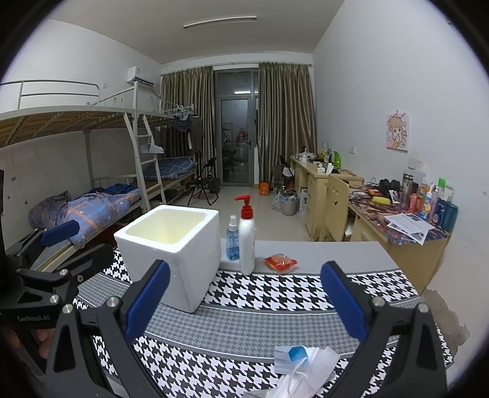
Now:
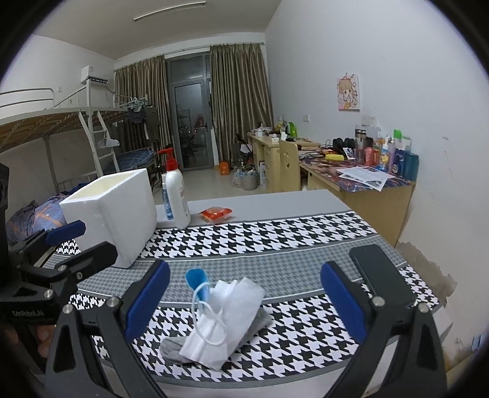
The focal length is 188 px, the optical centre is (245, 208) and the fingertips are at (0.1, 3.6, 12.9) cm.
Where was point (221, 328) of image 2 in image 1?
[307, 388]
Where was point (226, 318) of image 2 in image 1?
[310, 380]
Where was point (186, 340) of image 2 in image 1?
[267, 393]
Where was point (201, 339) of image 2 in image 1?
[287, 395]
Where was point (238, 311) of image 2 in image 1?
[318, 373]
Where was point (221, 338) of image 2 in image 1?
[306, 395]
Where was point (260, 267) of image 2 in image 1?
[325, 325]
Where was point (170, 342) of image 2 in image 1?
[250, 395]
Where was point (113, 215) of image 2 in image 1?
[187, 266]
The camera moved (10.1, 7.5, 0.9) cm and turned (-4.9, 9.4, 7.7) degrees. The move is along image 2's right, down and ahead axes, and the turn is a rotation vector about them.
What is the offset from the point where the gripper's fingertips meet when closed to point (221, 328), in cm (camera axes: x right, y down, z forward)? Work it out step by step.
Match in image 1: (307, 388)
Lens distortion: too large to triangulate
Depth ≈ 16.6 cm
Right of the camera ≈ -2.5 cm
Down from the camera ≈ 12.6 cm
From the fingertips = (right, down, depth) − fingertips = (-2.5, 12.6, 16.6) − (0.1, 3.6, 12.9) = (-2.6, 9.0, 3.7) cm
Would the fingertips close on that exact spot? no
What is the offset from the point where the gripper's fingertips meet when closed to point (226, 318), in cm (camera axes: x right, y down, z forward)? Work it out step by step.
Match in image 1: (310, 380)
Lens distortion: too large to triangulate
Depth ≈ 17.3 cm
Right of the camera ≈ -2.0 cm
Down from the camera ≈ 11.6 cm
From the fingertips = (right, down, depth) − fingertips = (-2.0, 11.6, 17.3) − (0.1, 3.6, 12.9) = (-2.1, 8.0, 4.4) cm
Would the fingertips close on that exact spot? no
